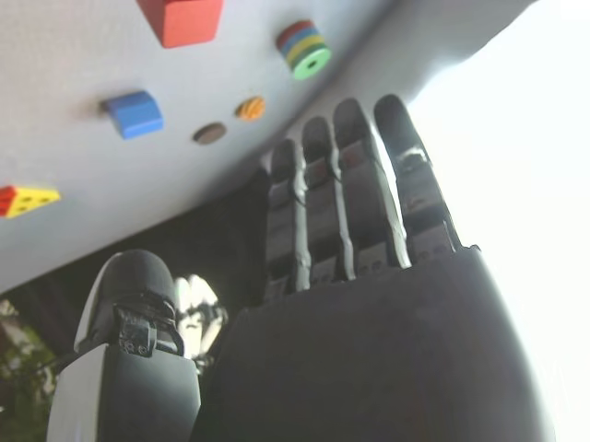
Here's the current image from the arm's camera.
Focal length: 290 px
Can you tell how far point 307,48 is from the camera?
About 0.254m
